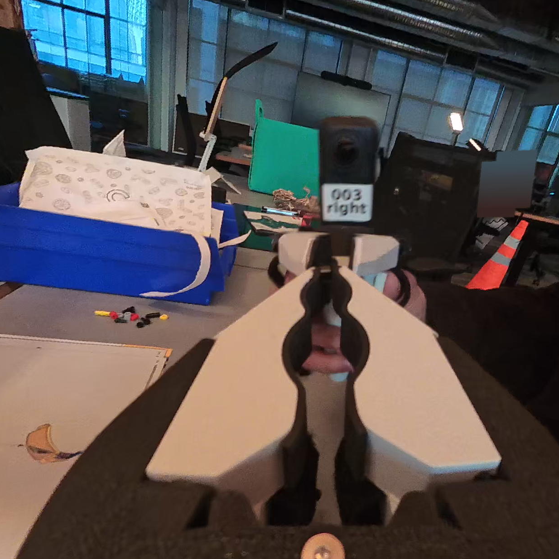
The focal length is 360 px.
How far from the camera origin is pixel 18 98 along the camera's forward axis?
4.322ft

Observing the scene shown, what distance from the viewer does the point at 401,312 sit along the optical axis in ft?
0.333

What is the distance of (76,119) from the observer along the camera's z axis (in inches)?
194.04

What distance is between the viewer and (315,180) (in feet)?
4.612

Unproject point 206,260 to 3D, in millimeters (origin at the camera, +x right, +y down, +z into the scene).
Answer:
(-83, -19, 463)

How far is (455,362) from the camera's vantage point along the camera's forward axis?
8.2 cm

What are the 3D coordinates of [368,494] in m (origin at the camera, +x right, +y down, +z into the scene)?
(0.069, 0.166, 0.261)

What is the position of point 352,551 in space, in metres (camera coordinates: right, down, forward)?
(0.010, 0.038, 0.047)

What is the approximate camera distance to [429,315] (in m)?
0.335

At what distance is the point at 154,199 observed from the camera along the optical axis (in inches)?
23.42

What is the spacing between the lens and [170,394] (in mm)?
82

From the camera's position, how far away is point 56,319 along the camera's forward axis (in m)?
0.448
